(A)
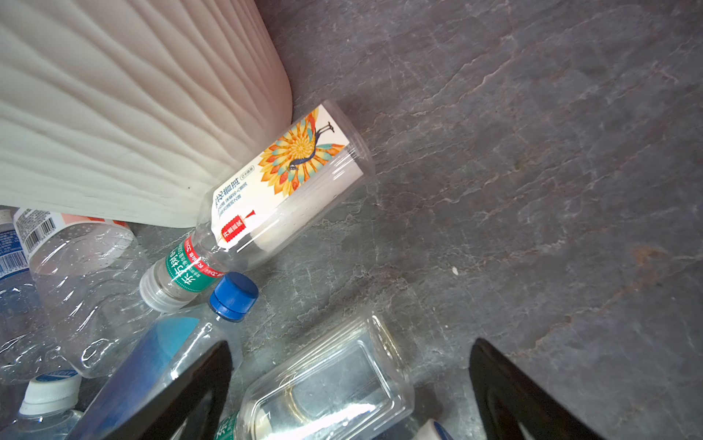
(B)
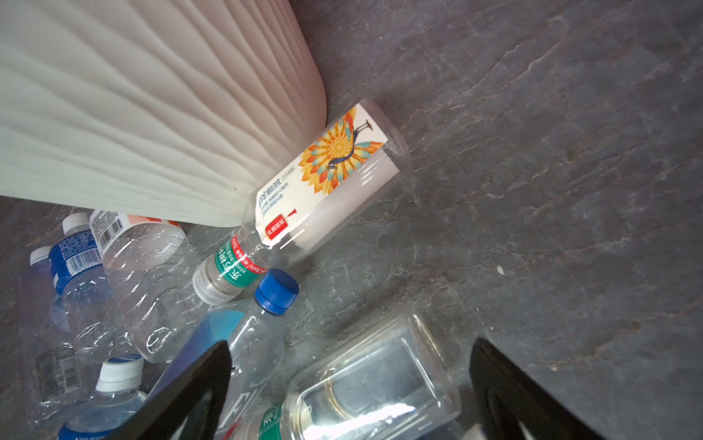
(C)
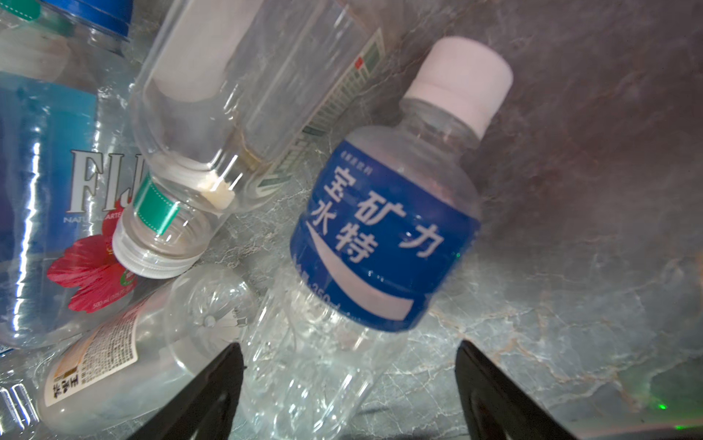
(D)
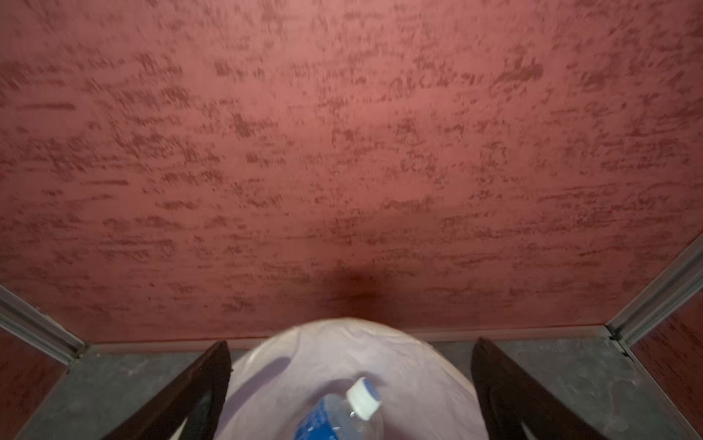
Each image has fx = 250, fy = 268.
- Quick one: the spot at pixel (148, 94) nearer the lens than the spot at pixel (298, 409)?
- yes
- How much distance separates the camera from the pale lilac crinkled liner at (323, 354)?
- ~261 millimetres
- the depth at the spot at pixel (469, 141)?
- ~276 millimetres
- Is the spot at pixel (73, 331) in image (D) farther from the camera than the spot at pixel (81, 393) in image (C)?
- yes
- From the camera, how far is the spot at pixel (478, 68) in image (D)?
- ~232 millimetres
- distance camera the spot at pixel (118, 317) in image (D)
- ~509 millimetres
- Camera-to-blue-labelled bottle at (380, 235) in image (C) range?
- ~76 millimetres
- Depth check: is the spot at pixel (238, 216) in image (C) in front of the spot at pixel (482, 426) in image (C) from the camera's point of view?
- no
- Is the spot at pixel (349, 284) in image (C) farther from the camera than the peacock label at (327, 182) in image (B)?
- no
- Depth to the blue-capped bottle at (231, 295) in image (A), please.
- ~180 millimetres
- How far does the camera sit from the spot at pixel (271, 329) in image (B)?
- ~194 millimetres
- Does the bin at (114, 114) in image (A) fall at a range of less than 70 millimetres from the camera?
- no
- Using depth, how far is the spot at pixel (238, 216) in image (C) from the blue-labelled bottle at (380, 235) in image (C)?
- ~111 millimetres
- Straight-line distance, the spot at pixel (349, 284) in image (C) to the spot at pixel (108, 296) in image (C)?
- ~164 millimetres
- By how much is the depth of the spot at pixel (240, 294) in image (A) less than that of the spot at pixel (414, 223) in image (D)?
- 164 millimetres
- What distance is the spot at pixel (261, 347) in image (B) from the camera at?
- ~187 millimetres
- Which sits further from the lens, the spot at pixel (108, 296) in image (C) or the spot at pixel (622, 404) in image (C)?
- the spot at pixel (108, 296) in image (C)
